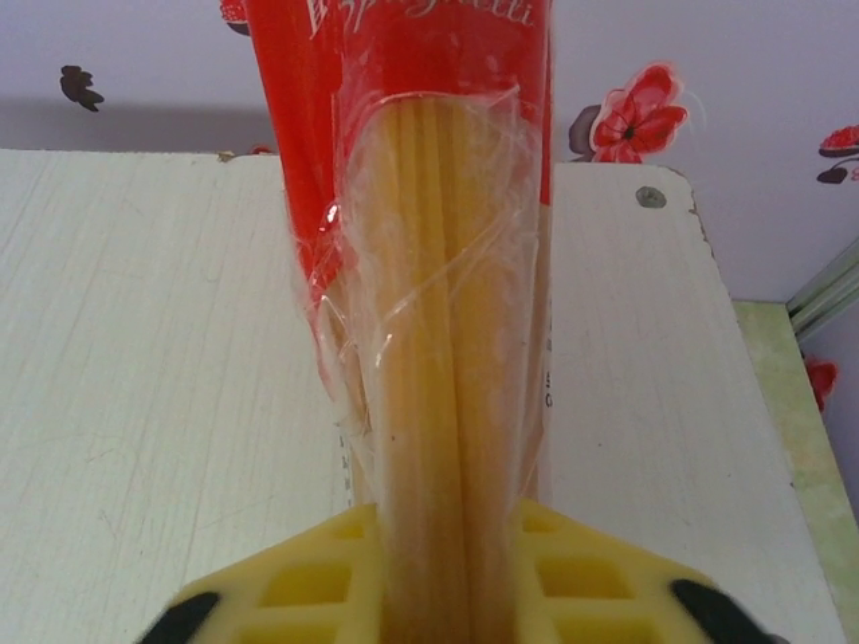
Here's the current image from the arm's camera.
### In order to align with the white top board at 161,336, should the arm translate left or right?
left

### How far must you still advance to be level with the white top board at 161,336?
~8.5cm

